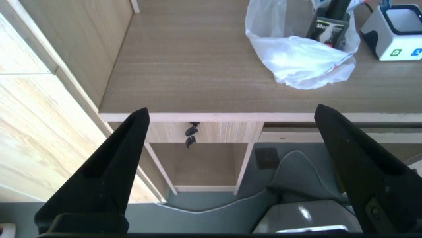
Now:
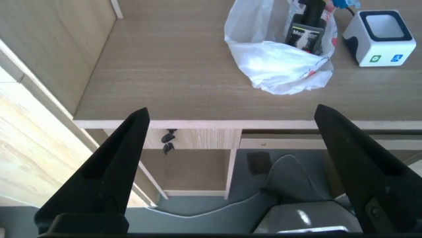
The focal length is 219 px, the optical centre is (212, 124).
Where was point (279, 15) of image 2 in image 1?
[297, 10]
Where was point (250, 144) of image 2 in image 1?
[269, 137]
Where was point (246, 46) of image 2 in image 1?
[270, 41]
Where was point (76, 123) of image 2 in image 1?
[101, 117]
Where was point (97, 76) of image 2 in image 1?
[119, 70]
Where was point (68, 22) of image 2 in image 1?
[94, 15]
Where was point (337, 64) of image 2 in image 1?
[358, 58]
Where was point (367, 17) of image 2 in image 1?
[387, 11]
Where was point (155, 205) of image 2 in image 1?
[165, 201]
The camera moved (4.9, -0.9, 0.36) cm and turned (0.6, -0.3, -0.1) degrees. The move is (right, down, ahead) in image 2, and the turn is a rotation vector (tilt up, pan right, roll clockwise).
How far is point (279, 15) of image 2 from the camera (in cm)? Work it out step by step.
In image 1: (297, 10)
Lens distortion: small
With the camera's turn undone = (297, 10) rotated by (-0.6, 0.3, 0.1) degrees = (298, 13)
Disparity in x = 298 - 279 = 19 px
Pixels from centre = 298 - 212 = 86 px
Depth = (focal length * move right - pixels from centre * move ahead) / disparity = (219 * 4.9 - 86 * 0.36) / 19 = (1073.1 - 30.96) / 19 = 1042.14 / 19 = 54.8 cm
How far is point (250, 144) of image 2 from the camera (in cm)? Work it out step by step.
In image 1: (269, 137)
Lens distortion: small
With the camera's turn undone = (269, 137) rotated by (-0.6, 0.3, 0.1) degrees = (270, 139)
Disparity in x = 270 - 250 = 20 px
Pixels from centre = 270 - 212 = 58 px
Depth = (focal length * move right - pixels from centre * move ahead) / disparity = (219 * 4.9 - 58 * 0.36) / 20 = (1073.1 - 20.88) / 20 = 1052.22 / 20 = 52.6 cm
